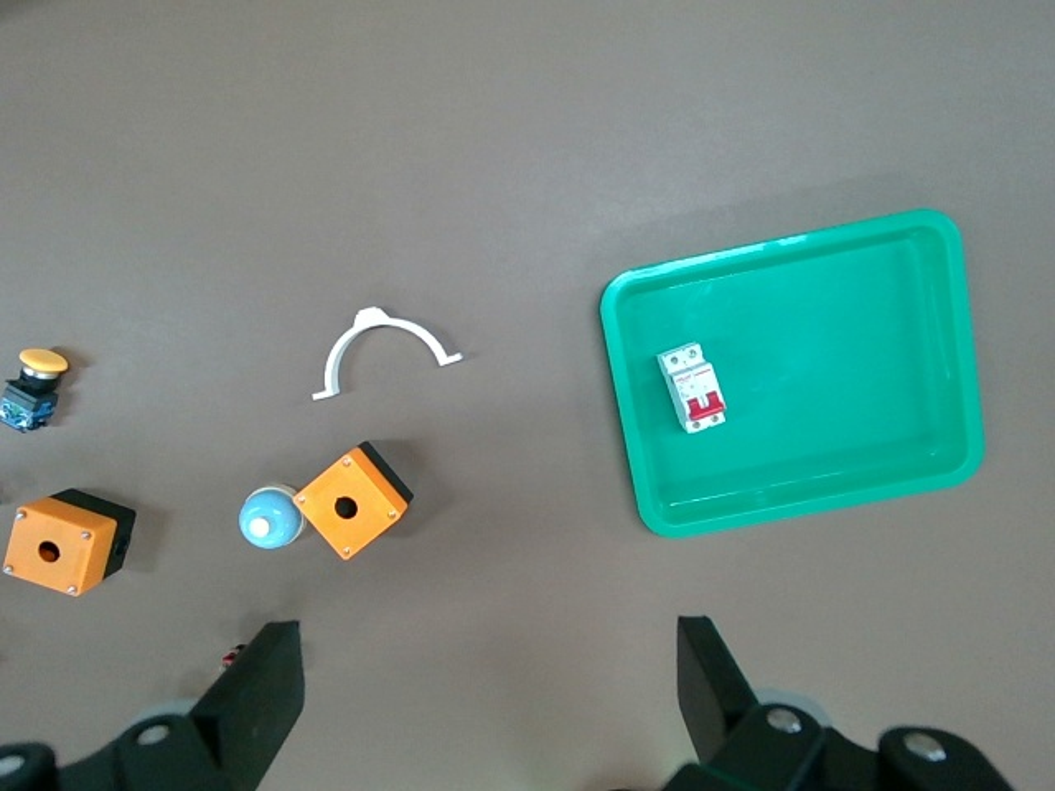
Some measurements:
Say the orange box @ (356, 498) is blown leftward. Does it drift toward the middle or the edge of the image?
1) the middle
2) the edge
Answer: 2
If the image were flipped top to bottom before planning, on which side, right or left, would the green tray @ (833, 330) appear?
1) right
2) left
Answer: 1
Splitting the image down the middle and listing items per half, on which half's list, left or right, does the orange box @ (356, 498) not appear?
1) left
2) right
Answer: 2
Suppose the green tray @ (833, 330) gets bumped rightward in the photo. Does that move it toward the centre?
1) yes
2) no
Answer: 2
